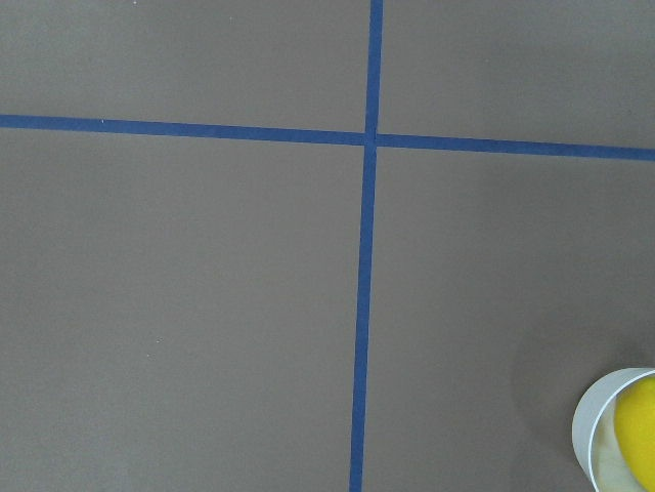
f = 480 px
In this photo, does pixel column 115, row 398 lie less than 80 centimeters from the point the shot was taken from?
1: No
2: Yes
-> 2: Yes
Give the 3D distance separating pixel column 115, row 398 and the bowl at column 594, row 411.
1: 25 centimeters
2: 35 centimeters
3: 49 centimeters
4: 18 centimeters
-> 2: 35 centimeters
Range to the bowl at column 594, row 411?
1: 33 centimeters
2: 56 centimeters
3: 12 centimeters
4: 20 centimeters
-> 1: 33 centimeters
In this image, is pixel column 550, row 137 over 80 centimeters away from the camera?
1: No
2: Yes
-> 1: No
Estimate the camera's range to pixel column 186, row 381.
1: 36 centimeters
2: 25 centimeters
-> 1: 36 centimeters
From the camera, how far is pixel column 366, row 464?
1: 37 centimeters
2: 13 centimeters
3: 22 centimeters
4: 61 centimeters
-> 1: 37 centimeters
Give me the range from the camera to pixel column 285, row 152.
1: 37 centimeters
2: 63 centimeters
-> 1: 37 centimeters
